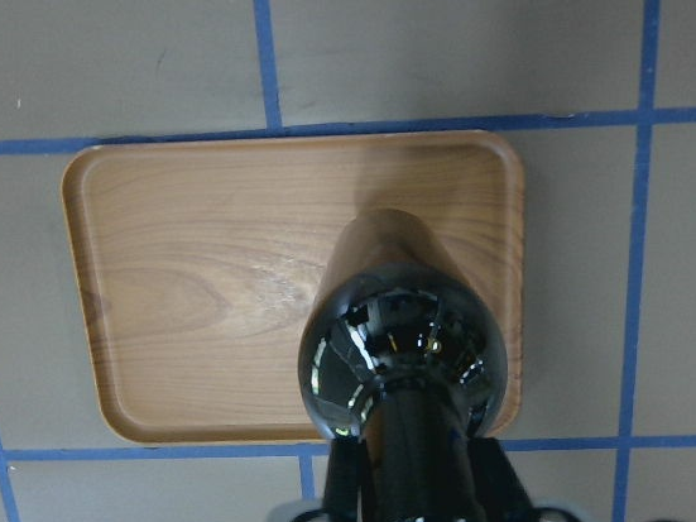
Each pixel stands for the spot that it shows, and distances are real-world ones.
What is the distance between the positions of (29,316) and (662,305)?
0.453m

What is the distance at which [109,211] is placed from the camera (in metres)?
0.412

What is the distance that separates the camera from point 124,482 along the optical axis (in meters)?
0.473

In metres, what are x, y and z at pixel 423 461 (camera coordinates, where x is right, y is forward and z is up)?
(0.017, 0.130, -0.045)

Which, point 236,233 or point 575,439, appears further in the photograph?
point 575,439

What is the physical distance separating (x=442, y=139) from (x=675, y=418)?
0.271 metres

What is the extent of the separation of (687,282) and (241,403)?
0.331 metres

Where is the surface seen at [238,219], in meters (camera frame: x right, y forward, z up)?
(-0.075, 0.408, 0.028)

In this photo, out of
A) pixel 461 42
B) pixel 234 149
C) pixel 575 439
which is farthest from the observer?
pixel 575 439

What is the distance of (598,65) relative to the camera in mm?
366

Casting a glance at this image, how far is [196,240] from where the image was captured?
0.414 meters

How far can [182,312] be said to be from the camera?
16.89 inches

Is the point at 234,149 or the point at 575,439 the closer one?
the point at 234,149

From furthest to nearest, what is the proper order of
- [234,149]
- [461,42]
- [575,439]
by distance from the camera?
[575,439]
[234,149]
[461,42]

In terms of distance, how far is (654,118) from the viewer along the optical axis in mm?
372

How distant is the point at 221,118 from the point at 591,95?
0.787 ft

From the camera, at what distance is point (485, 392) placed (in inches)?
7.44

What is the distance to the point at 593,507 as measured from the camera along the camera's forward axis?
0.453 meters

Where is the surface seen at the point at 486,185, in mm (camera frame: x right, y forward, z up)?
(92, 388, 50)

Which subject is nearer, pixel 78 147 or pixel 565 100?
pixel 565 100

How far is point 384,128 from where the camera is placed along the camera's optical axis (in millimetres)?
387

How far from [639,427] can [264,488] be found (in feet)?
0.951

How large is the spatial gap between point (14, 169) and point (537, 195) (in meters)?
0.354
